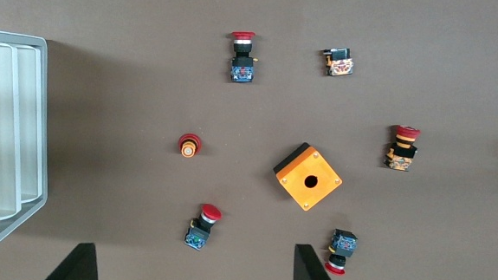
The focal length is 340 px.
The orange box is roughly 7.6 cm across.
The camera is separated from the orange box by 53.5 cm.
